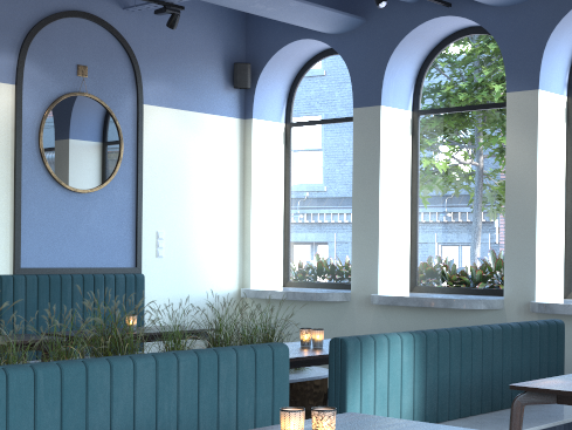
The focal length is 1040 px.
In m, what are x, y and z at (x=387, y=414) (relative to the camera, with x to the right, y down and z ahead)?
(0.51, 1.00, 5.18)

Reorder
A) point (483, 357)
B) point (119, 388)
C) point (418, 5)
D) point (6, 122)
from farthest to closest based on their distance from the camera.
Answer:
1. point (418, 5)
2. point (6, 122)
3. point (483, 357)
4. point (119, 388)

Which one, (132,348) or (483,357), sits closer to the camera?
(483,357)

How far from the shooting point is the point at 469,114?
30.3 ft

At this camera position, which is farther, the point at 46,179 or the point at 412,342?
the point at 46,179

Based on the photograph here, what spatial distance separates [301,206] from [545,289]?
309cm

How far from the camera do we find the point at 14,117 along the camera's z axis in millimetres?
8567

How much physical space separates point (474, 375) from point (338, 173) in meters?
4.72

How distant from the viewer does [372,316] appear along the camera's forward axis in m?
9.27

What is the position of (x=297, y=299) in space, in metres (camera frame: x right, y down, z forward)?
(0.11, 0.77, 9.49)

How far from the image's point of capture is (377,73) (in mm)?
9340

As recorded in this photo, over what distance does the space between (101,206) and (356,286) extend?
7.78ft

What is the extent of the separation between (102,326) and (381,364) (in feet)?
7.85

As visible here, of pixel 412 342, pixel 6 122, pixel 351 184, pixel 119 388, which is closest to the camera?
pixel 119 388

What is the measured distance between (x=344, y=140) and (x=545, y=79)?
2485 millimetres

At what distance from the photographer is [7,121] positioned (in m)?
8.52

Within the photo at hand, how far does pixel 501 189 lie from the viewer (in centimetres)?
898

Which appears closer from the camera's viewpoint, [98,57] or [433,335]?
[433,335]

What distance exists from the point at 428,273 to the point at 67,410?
19.9 ft

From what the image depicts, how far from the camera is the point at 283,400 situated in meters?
4.61

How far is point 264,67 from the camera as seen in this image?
1031 cm

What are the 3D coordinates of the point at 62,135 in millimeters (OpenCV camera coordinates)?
(-1871, -664, 8883)

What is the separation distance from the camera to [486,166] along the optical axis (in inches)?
358
